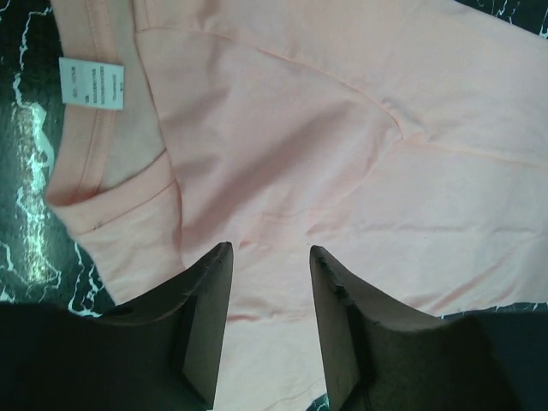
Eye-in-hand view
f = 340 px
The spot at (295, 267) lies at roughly 30.9 cm from the camera.
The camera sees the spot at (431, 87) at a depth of 30.1 cm.
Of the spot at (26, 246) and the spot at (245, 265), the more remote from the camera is the spot at (245, 265).
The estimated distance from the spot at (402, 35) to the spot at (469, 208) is 21.5 cm.
